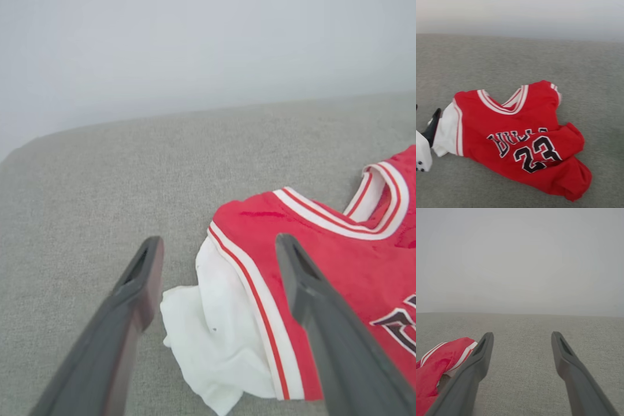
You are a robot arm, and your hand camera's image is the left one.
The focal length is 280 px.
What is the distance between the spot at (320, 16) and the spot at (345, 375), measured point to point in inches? 21.3 inches
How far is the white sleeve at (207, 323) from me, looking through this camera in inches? 8.3 inches
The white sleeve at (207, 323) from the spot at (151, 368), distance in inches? 2.3 inches
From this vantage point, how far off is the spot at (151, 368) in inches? 8.8 inches
